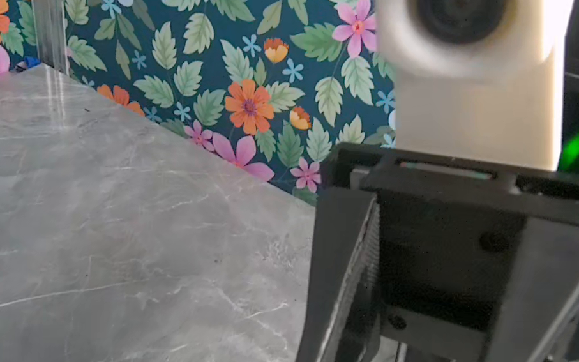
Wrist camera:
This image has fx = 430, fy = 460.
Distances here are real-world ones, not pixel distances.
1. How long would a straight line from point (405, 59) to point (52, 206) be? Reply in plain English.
About 558 millimetres.
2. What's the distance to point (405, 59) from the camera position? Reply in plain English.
I'd estimate 109 millimetres.
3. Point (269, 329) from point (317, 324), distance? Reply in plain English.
Close to 414 millimetres.
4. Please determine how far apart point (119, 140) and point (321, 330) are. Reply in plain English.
641 millimetres or so.
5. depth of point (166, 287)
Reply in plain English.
Depth: 513 millimetres.
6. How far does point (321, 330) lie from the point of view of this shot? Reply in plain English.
Depth: 115 millimetres.
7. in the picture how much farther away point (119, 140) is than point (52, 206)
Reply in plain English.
133 millimetres.
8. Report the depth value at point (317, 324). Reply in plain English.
Depth: 117 millimetres.
